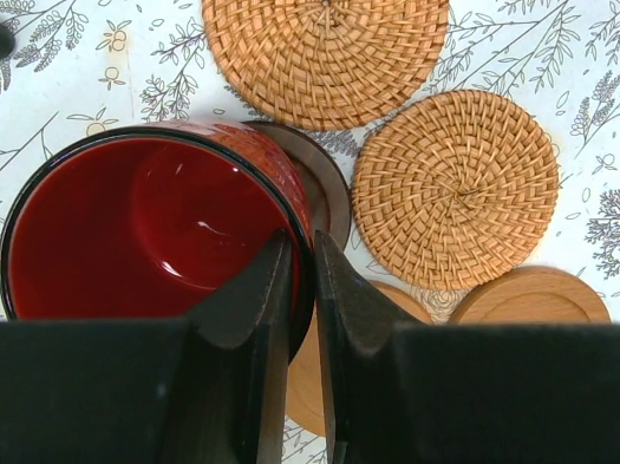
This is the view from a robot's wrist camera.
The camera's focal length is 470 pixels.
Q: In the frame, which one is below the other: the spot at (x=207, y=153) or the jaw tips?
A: The jaw tips appear below the spot at (x=207, y=153) in the frame.
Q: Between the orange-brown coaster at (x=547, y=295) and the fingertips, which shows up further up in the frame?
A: In the frame, the fingertips appear further up.
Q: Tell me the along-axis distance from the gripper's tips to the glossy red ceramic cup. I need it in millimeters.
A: Something like 23 mm.
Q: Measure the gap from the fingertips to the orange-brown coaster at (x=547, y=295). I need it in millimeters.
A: It measures 153 mm.
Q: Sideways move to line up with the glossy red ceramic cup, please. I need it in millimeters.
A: About 62 mm to the left, I think.
